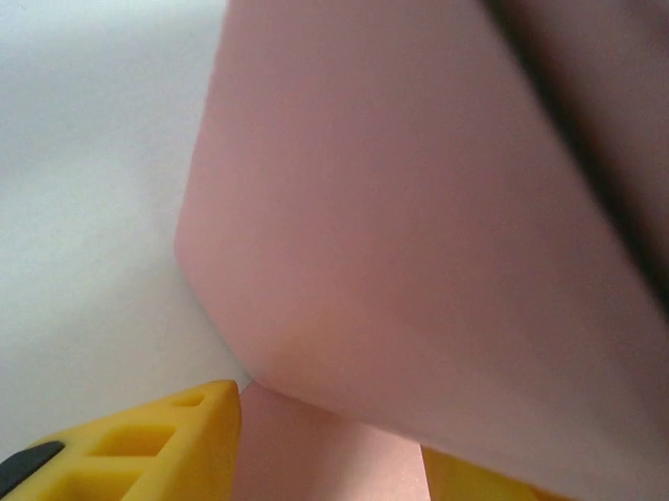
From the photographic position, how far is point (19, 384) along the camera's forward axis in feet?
0.31

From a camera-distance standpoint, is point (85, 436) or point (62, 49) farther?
point (62, 49)

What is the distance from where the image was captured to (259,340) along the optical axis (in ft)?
0.32

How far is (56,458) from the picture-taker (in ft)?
0.20

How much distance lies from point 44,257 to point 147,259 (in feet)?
0.08

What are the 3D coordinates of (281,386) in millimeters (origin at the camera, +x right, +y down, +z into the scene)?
(-13, 36, 107)

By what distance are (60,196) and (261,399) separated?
0.256 feet

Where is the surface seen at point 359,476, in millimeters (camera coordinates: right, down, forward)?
(8, 66, 118)

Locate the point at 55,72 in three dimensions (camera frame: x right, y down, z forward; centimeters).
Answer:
(-8.1, -5.2, 11.9)

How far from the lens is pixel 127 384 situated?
0.10m

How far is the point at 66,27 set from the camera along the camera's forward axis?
12.4 centimetres

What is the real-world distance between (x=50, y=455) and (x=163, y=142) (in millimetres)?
92

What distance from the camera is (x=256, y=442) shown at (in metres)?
0.11

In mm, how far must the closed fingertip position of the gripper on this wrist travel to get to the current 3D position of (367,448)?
38

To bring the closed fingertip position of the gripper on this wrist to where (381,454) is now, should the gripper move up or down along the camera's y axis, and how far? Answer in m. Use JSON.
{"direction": "down", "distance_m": 0.027}

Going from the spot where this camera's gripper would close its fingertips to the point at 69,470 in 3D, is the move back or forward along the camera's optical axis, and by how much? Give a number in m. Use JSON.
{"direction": "back", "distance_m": 0.036}

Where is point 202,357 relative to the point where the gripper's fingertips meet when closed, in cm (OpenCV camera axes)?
(-3.7, -0.5, 1.9)

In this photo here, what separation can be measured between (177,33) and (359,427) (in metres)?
0.14

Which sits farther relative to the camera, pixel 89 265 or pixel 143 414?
pixel 89 265

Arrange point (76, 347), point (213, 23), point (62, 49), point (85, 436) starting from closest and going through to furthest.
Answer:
point (85, 436), point (76, 347), point (62, 49), point (213, 23)

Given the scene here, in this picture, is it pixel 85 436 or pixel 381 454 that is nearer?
pixel 85 436

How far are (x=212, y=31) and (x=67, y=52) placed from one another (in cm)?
4.7

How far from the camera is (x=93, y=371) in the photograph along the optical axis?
0.10 metres

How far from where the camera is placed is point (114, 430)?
6.8cm

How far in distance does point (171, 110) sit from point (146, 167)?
0.073 feet

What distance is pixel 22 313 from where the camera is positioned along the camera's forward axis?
0.325ft

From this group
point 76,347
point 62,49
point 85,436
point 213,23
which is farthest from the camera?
point 213,23
